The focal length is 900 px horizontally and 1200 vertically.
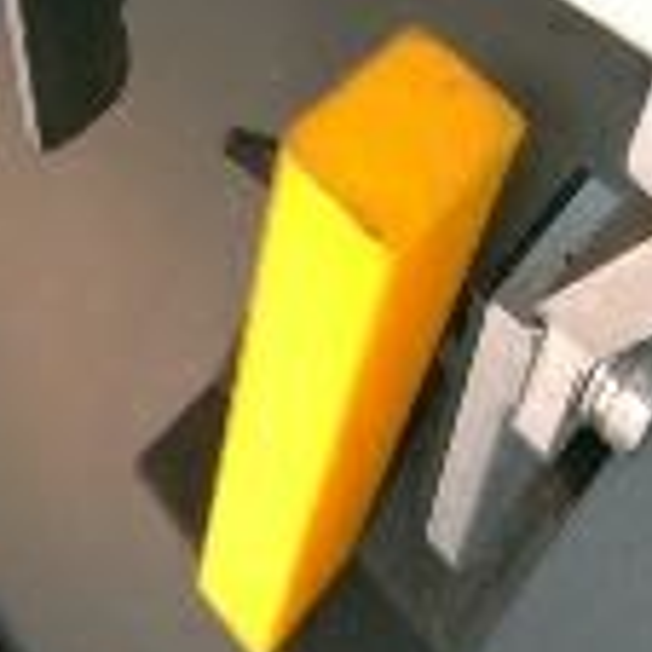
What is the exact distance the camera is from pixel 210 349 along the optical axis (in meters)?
0.348

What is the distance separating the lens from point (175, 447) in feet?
1.065

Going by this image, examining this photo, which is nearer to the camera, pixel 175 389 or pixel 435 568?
pixel 435 568

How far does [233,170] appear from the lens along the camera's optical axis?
1.121ft

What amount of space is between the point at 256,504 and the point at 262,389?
3.6 cm

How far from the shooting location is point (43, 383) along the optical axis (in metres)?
0.381

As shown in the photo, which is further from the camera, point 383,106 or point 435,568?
point 435,568

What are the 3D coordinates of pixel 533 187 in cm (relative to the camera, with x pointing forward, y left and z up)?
(30.1, -6.5, 3.2)

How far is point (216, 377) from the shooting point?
341mm

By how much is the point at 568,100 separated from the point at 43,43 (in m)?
0.190

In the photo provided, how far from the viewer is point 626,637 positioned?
0.961 feet

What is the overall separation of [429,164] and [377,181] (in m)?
0.013

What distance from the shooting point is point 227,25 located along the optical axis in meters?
0.341

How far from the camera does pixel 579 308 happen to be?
0.110 m

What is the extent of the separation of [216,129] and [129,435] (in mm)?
99

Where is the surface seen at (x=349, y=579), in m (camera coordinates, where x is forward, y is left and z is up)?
(0.315, -0.008, -0.067)

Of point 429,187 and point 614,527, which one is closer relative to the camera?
point 429,187

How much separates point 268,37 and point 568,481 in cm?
16.9

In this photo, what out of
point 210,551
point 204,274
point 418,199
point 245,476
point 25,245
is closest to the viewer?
point 418,199

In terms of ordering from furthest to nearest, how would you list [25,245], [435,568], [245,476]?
[25,245]
[435,568]
[245,476]

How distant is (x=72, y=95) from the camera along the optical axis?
6.32 inches

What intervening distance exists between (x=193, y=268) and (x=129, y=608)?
0.112 m

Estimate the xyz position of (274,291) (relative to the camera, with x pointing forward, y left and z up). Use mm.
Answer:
(206, 12, 6)
